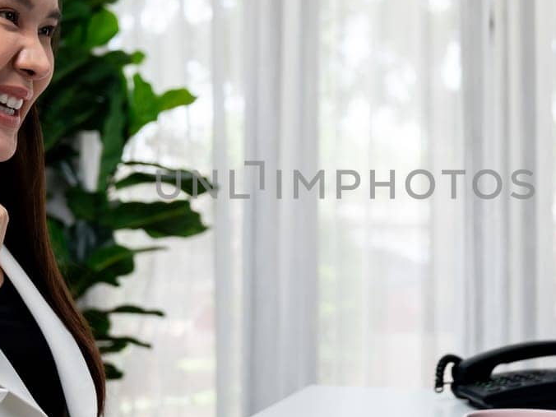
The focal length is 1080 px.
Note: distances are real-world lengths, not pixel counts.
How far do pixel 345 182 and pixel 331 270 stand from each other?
0.83ft

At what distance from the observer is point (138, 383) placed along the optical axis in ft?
10.5

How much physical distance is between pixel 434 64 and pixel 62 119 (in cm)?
103

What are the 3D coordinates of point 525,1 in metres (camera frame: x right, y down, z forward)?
(0.69, -0.57, 2.93)

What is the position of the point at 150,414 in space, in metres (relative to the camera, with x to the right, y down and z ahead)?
(-0.37, 0.60, 3.20)

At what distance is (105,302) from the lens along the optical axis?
321 centimetres

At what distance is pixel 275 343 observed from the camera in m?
3.10

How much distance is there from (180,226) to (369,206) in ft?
1.75

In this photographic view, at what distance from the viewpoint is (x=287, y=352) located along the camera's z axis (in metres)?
3.06

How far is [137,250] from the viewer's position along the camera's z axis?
2.94 metres

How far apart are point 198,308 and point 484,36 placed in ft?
3.71

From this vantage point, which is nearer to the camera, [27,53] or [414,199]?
[27,53]

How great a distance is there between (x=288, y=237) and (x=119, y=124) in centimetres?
56

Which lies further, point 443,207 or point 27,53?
point 443,207

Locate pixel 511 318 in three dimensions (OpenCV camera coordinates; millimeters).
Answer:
(641, 302, 2929)

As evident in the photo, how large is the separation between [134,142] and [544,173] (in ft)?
3.86

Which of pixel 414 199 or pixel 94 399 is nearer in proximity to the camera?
pixel 94 399

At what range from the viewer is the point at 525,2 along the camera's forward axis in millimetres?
2935

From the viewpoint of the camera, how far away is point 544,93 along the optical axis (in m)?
2.89

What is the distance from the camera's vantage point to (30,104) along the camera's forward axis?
131cm

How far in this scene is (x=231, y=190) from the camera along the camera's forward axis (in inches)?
123
